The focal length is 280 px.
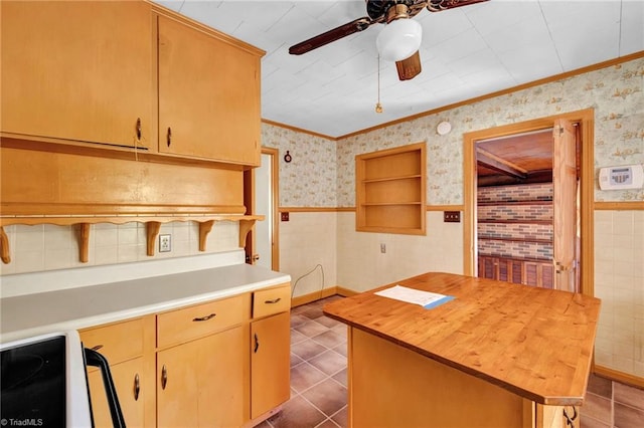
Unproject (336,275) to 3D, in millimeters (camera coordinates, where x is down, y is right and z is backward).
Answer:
(953, 225, -4383)

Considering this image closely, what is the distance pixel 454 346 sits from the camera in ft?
3.15

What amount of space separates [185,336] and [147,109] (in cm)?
125

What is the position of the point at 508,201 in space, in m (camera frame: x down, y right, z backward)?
(-0.24, 3.51, -5.36)

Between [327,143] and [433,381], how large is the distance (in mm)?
3636

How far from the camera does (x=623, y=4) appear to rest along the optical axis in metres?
1.58

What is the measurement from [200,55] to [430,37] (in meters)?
1.48

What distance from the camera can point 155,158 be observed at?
1788 mm

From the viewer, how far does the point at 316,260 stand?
4.11m

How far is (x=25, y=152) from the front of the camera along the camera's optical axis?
146cm

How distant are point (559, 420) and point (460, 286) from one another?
0.68 m

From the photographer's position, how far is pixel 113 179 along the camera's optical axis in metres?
1.70

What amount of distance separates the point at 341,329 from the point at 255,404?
1590 millimetres

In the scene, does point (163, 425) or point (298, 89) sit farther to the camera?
point (298, 89)

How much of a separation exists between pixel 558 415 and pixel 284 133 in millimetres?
3481

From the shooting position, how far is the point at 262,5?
1.61m

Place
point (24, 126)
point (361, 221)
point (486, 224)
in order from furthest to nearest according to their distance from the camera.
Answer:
point (486, 224) → point (361, 221) → point (24, 126)

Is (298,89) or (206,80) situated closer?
(206,80)

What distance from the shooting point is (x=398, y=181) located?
149 inches

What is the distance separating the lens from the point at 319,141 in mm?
4156

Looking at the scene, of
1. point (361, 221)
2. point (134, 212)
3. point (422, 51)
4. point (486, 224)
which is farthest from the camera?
point (486, 224)

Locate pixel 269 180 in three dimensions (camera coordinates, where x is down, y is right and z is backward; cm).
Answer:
(-42, -66, -356)

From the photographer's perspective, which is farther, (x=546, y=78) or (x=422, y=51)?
(x=546, y=78)
